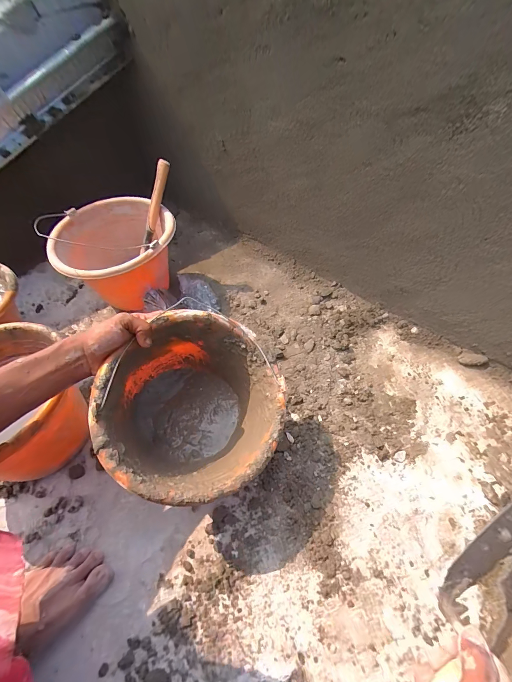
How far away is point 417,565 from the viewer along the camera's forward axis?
44.2 centimetres

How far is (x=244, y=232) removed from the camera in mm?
848

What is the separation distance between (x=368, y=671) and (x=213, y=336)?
482 mm

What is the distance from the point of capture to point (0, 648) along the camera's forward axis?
0.129 meters

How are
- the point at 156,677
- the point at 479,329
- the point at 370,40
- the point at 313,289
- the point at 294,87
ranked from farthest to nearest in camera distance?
1. the point at 313,289
2. the point at 479,329
3. the point at 294,87
4. the point at 370,40
5. the point at 156,677

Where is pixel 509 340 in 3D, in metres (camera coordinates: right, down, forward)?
(0.480, -0.001, 0.574)

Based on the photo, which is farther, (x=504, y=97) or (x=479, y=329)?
(x=479, y=329)

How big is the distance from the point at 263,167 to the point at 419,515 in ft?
2.370

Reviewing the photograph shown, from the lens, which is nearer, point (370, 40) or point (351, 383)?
point (370, 40)

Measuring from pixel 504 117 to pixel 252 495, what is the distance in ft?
2.114

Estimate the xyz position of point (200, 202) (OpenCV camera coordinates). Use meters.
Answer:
(-0.156, -0.391, 0.857)

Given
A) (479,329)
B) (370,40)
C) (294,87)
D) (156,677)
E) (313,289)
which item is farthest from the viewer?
(313,289)

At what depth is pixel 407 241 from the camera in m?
0.576

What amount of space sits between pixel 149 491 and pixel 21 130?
79.4 centimetres

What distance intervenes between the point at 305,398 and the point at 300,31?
0.608m

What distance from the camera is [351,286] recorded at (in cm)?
73.7

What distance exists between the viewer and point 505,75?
1.208 ft

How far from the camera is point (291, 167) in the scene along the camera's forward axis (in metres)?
0.621

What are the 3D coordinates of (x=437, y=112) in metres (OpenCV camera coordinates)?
(0.259, -0.325, 0.432)

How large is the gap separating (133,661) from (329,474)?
357mm

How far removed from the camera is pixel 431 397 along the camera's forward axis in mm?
596

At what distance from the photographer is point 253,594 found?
426 millimetres

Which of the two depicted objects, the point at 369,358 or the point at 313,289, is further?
the point at 313,289
